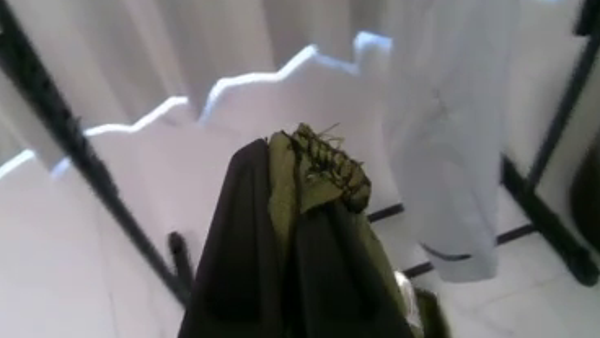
What's the distance from my viewpoint to the point at (380,173)? Round it. -> About 1.2 meters.
Measure the straight-line distance from the point at (97,244) to the point at (36,160). Round it. -> About 0.3 meters.
Q: distance between the point at (82,208) and the point at (69,2)? Round it. -> About 0.5 meters.
I want to know how far the point at (69,2) is from the camera. Round it. -> About 1.1 meters.
Can you measure the point at (62,51) to the point at (380,173)? Round it. -> About 0.8 meters.
